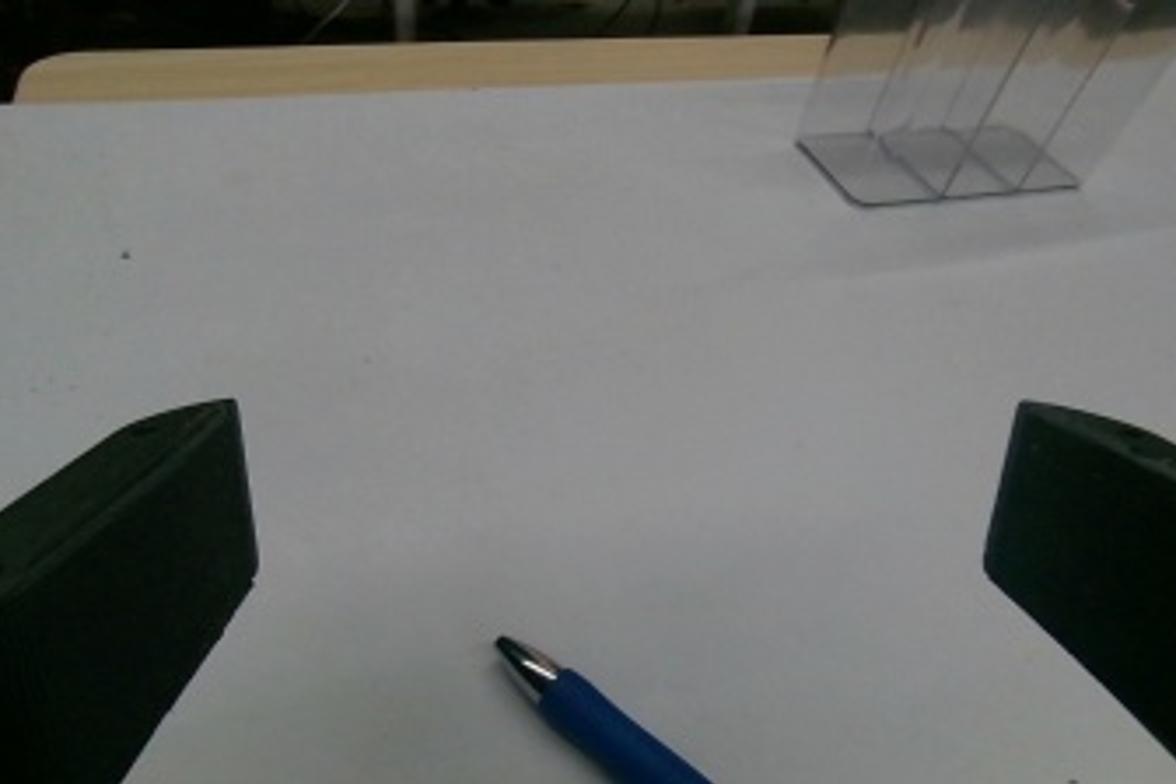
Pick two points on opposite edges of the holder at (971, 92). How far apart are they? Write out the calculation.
Real span ≈ 14.1 cm
Edges: (806, 103), (1139, 103)
Span in the image = 1139 − 806 = 333 px
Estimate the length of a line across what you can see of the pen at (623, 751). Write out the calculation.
Real span ≈ 1.2 cm
Edges: (606, 773), (642, 729)
Span in the image = √((642 − 606)² + (773 − 729)²) = 57 px
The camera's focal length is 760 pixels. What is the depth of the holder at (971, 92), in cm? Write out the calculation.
Distance = focal length × real span / span in the image = 760 × 14.1 / 333 = 32.2 cm
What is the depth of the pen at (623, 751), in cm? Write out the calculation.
Distance = focal length × real span / span in the image = 760 × 1.2 / 57 = 16.0 cm
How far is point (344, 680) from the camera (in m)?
0.170
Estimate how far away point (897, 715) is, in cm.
17.8
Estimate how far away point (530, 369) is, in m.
0.240
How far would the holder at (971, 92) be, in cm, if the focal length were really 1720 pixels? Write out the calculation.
Distance = focal length × real span / span in the image = 1720 × 14.1 / 333 = 72.8 cm
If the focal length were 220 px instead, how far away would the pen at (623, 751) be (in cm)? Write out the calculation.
Distance = focal length × real span / span in the image = 220 × 1.2 / 57 = 4.6 cm
